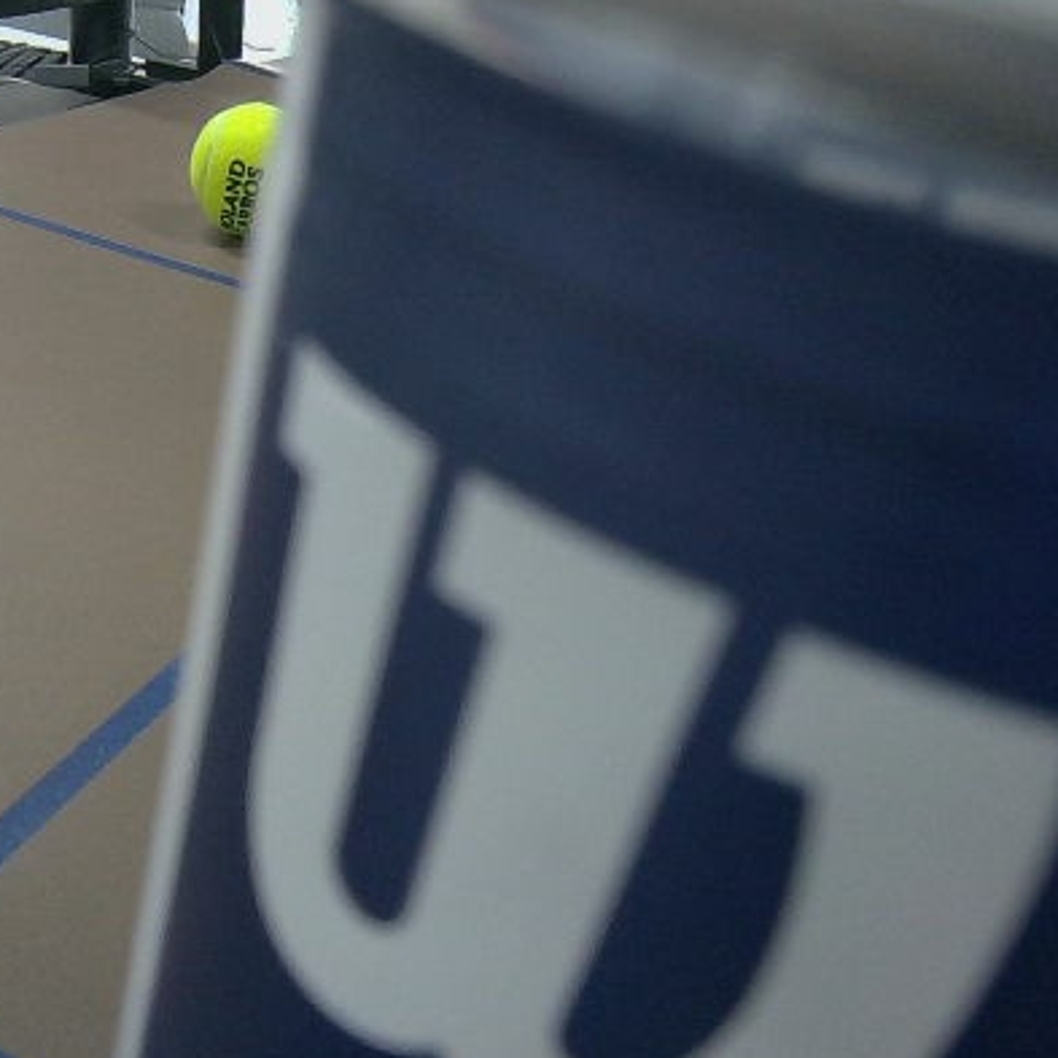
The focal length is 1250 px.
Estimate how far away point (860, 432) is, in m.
0.09
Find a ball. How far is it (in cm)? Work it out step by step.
Pixel: (235, 141)
Opposite edges: (212, 220), (244, 104)
Span in pixels = √((244 − 212)² + (220 − 104)²) = 120 px
Actual span ≈ 6.2 cm
Distance from the camera = focal length × actual span / span in pixels = 1250 × 6.2 / 120 = 64.6 cm
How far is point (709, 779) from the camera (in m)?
0.10
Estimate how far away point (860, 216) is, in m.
0.09
